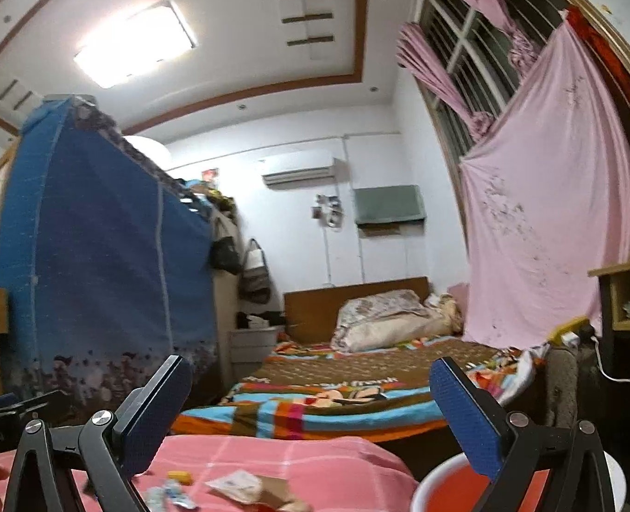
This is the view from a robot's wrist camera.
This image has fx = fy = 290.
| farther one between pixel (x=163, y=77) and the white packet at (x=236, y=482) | pixel (x=163, y=77) |
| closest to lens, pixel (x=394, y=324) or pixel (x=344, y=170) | pixel (x=394, y=324) |
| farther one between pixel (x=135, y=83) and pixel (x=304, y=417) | pixel (x=135, y=83) |
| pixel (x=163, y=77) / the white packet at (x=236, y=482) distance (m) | 3.54 |
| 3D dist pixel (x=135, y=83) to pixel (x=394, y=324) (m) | 3.68 |
